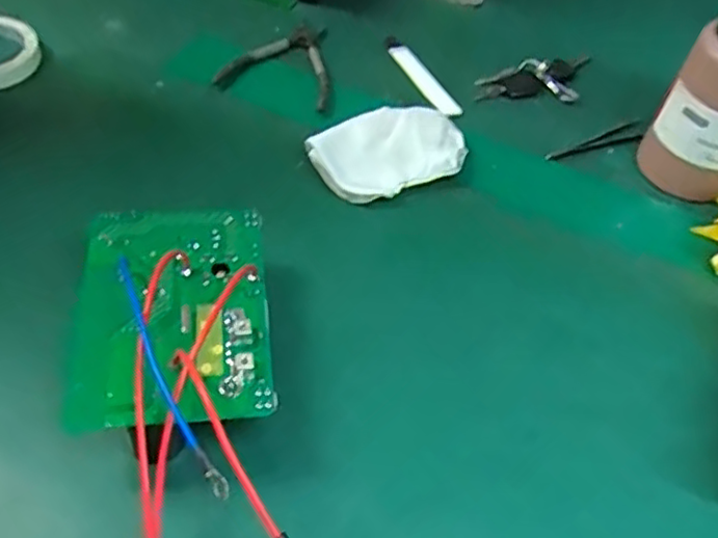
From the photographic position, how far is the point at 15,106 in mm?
619

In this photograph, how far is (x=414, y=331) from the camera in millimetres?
495

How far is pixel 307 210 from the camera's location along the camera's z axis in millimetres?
545

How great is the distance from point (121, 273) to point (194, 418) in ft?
0.36

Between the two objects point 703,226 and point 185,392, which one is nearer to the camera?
point 185,392

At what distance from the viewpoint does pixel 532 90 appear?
0.69 metres

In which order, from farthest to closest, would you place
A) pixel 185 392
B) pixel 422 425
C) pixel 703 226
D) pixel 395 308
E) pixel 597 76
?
1. pixel 597 76
2. pixel 703 226
3. pixel 395 308
4. pixel 422 425
5. pixel 185 392

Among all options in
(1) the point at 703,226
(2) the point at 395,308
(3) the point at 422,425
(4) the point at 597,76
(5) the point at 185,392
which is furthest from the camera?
(4) the point at 597,76

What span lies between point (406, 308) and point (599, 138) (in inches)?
11.51

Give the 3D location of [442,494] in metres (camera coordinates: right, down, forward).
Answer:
(0.052, 0.143, 0.427)

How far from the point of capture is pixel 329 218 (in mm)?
545

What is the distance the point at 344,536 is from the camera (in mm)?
396

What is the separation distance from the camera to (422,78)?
0.69 m

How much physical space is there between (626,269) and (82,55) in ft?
1.75

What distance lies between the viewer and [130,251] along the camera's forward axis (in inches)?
16.96

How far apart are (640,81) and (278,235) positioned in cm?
43.7

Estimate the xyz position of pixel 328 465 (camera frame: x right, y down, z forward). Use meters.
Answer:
(-0.018, 0.120, 0.414)

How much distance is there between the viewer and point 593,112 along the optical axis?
67.7 cm

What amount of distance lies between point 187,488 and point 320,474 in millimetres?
79

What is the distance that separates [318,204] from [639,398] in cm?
28.2

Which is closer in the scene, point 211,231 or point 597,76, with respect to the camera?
point 211,231

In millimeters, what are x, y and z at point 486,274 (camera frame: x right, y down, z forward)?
(99, 4, 523)

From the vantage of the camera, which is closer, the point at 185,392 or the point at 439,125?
the point at 185,392
